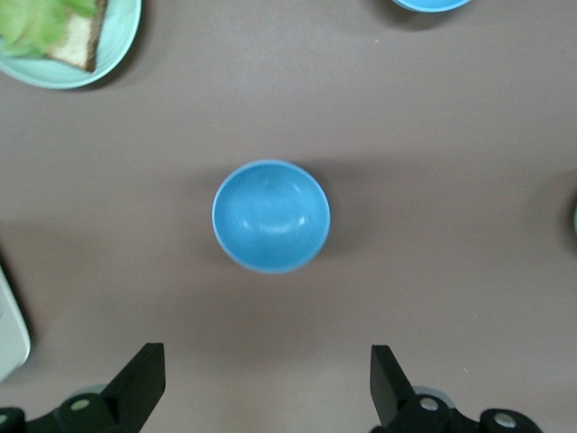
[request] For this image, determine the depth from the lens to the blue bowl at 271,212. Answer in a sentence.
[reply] Measured from the camera, the blue bowl at 271,212 is 43.5 cm away.
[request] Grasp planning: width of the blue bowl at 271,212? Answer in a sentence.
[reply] The real width of the blue bowl at 271,212 is roughly 13.5 cm.
